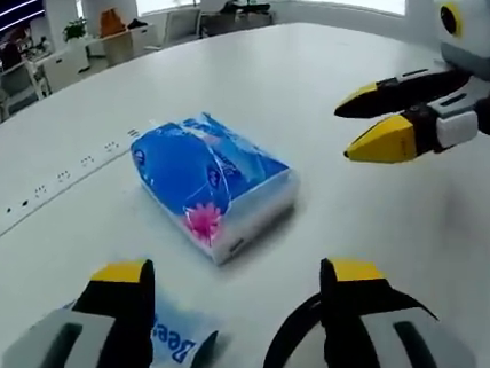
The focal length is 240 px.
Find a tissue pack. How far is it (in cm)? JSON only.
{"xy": [222, 189], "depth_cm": 16.9}
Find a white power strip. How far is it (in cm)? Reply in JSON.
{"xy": [111, 150], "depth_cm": 31.0}
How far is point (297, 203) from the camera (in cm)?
22.3
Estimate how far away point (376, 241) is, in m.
0.179
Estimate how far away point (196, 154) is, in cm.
19.2
